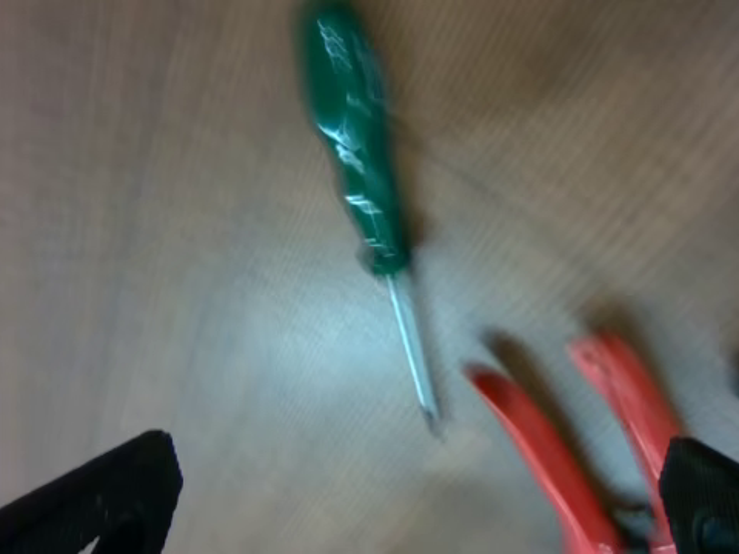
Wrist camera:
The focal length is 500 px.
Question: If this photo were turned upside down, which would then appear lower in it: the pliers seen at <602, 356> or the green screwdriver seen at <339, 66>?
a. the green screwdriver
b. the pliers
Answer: a. the green screwdriver

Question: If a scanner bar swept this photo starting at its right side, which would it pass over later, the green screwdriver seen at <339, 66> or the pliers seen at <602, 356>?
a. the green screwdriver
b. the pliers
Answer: a. the green screwdriver

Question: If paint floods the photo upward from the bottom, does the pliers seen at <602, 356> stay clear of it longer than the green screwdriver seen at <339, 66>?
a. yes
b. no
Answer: b. no

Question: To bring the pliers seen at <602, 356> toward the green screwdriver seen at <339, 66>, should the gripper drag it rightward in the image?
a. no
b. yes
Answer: a. no

